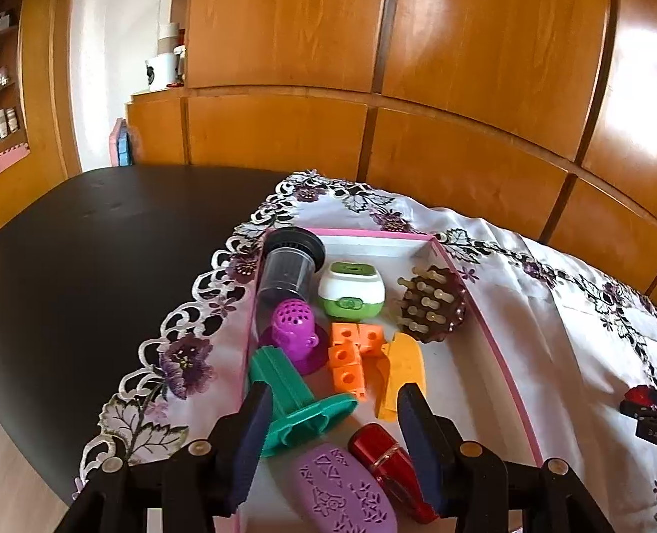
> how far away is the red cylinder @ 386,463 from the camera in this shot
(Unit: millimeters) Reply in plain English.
Maybe 145 millimetres.
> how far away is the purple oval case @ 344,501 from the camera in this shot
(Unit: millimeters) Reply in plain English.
Maybe 121 millimetres.
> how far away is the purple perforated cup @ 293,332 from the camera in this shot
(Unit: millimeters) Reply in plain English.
Maybe 206 millimetres.
